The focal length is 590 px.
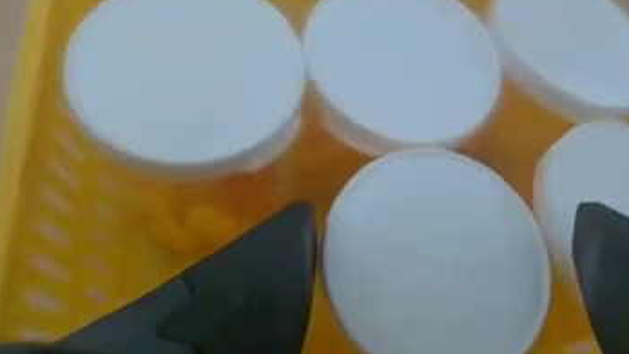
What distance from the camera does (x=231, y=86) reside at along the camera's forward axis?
113 mm

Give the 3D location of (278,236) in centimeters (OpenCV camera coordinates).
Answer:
(-0.5, 0.9, 9.1)

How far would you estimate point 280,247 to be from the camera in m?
0.088

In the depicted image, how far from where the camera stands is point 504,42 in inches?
5.11

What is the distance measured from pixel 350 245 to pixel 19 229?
65 millimetres

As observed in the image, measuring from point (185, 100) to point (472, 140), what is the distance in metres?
0.059

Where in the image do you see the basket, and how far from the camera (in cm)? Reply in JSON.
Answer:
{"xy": [22, 271], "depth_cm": 11.7}

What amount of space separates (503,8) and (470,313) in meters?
0.080

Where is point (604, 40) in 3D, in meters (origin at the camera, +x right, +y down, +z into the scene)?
(0.072, -0.034, 0.135)

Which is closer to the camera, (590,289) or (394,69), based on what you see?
(590,289)

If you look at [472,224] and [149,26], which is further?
[149,26]

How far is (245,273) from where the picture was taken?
0.079m

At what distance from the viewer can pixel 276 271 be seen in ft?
0.278

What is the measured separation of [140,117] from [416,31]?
6.1cm

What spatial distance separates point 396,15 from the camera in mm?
130

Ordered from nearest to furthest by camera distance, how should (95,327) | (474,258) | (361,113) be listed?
1. (95,327)
2. (474,258)
3. (361,113)

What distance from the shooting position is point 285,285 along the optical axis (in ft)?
0.293

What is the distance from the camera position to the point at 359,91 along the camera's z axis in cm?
11.7
